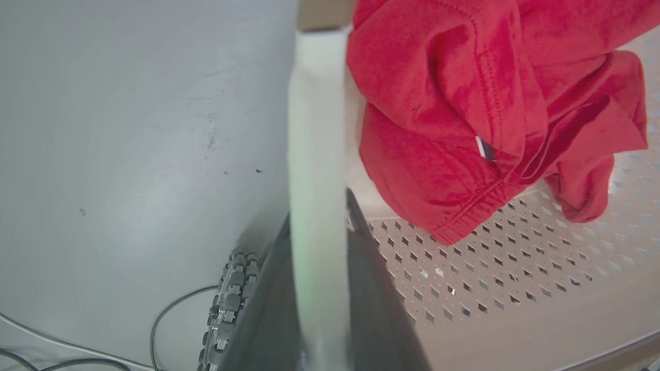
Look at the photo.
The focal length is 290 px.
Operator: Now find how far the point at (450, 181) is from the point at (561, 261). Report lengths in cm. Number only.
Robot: 11.9
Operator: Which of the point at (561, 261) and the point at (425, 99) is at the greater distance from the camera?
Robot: point at (561, 261)
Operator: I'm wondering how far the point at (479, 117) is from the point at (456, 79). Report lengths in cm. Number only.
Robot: 2.9
